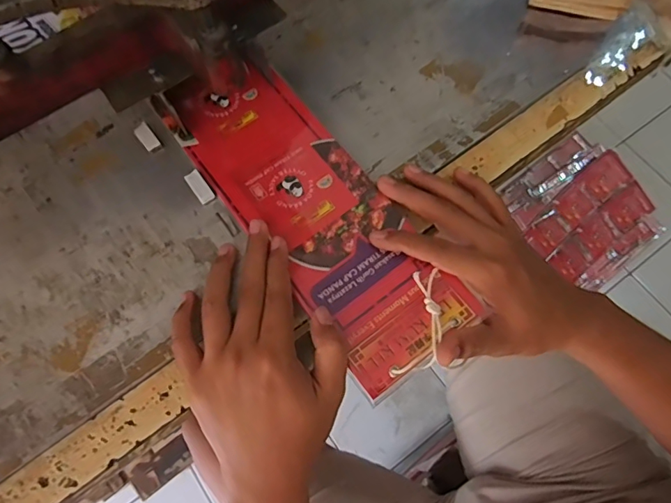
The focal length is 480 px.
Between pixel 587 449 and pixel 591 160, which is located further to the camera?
pixel 591 160

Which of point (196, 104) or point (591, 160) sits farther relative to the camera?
point (591, 160)

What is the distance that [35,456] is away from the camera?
1.071 feet

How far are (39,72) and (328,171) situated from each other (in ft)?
0.686

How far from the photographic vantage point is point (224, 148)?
1.309 feet

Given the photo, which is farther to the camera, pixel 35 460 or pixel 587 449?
pixel 587 449

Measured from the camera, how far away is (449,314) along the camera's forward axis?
1.132 ft

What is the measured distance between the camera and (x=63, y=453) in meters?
0.328

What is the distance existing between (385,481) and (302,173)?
396 mm

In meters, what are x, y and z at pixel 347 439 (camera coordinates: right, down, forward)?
(0.030, 0.454, 1.151)

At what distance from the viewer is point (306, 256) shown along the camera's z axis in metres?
0.363

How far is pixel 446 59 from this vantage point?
42.6 centimetres

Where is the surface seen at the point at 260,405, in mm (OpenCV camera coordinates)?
(-48, 99, 310)

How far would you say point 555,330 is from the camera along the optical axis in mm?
350

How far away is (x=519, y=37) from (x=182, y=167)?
12.72 inches

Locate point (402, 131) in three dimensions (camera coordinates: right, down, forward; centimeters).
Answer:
(5.7, -10.2, 40.5)

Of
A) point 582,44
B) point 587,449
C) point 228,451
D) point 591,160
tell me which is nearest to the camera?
point 228,451

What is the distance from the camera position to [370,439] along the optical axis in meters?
1.155

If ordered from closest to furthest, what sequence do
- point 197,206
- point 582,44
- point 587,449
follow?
point 197,206 < point 582,44 < point 587,449

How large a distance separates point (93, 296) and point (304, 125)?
21.1 centimetres

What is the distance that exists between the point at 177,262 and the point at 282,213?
8.8 cm

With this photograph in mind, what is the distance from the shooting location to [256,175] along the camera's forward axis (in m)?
0.389

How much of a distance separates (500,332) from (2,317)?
36.1cm
